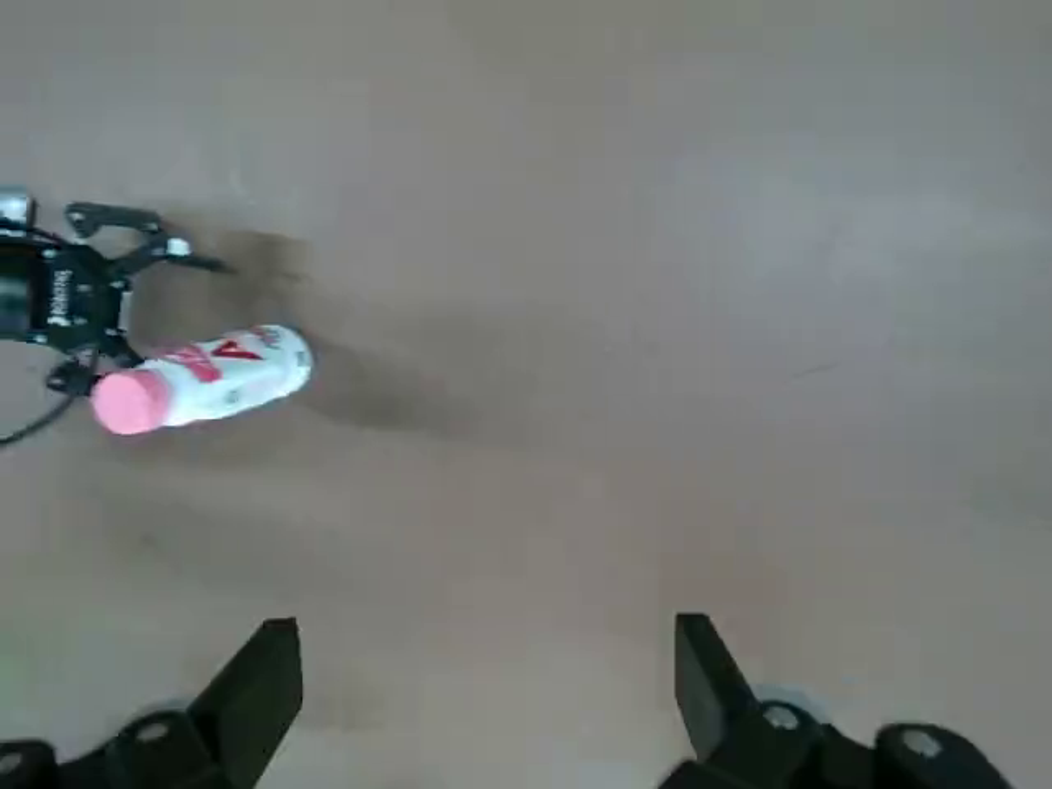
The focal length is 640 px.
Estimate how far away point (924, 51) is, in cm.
46.8
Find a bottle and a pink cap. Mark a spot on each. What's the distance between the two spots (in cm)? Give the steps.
Bottle: at (217, 378), depth ≈ 43.0 cm
Pink cap: at (129, 401), depth ≈ 37.7 cm
Gap across the image ≈ 3.1 cm
Depth gap = 43.0 − 37.7 = 5.3 cm
Total distance = √(gap across the image² + depth gap²) = √(3.1² + 5.3²) = 6.1 cm
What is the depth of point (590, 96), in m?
0.50
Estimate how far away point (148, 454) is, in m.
0.62
